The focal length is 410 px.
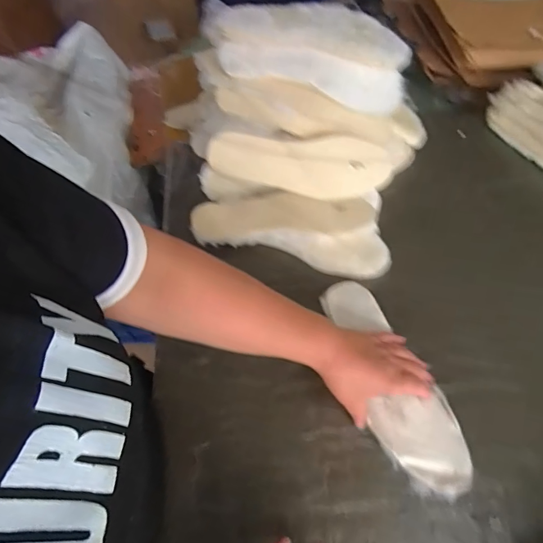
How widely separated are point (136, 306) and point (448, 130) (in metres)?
0.67

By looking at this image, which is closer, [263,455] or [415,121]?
[263,455]

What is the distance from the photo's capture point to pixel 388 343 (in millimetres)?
503

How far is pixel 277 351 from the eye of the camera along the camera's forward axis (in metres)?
0.45

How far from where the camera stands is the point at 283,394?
52.7cm

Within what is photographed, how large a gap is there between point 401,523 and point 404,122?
58.2cm

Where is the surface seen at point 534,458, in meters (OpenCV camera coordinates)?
(0.312, 0.222, 0.487)

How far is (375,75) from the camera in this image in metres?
0.59

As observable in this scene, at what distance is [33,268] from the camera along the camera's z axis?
0.875 ft

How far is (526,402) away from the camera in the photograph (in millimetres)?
515

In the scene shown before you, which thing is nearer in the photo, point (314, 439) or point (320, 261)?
point (314, 439)

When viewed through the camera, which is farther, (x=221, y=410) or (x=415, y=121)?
(x=415, y=121)

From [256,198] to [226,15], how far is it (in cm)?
26.9

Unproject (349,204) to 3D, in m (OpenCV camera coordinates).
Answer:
(0.123, -0.105, 0.647)

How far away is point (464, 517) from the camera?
17.62 inches

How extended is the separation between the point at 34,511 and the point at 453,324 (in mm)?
501

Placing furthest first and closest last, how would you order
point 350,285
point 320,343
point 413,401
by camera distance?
point 350,285, point 413,401, point 320,343

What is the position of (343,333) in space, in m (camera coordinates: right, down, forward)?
(0.083, 0.071, 0.472)

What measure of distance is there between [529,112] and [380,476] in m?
0.66

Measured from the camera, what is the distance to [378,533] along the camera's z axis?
0.44 meters

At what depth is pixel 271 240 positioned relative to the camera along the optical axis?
2.100 feet

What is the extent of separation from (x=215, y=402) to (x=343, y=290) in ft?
0.77

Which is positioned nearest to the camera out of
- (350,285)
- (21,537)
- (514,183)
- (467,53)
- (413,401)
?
(21,537)
